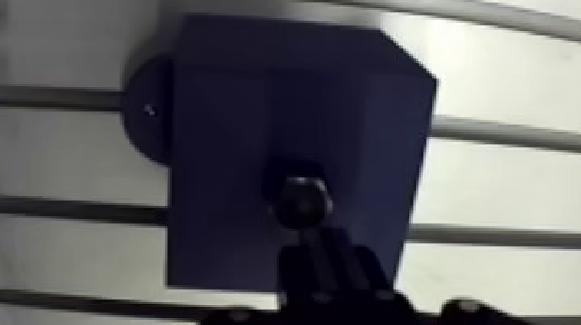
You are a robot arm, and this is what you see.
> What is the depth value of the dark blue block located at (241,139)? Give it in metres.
0.177 metres from the camera.
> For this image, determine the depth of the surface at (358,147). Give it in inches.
Roughly 7.1 inches from the viewpoint.
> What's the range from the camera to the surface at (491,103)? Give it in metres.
Close to 0.256 metres.
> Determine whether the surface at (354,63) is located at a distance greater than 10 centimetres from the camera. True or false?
true
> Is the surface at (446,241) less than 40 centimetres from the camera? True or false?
true
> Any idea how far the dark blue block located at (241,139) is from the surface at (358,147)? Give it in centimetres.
The distance is about 3.4 centimetres.
